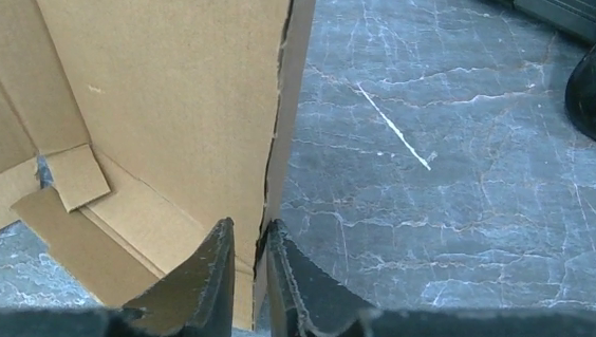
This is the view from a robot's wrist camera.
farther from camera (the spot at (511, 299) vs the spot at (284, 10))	spot at (511, 299)
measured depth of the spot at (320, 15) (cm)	30.8
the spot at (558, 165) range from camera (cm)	25.8
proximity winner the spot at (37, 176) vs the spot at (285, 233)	spot at (285, 233)
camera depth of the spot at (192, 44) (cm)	14.2
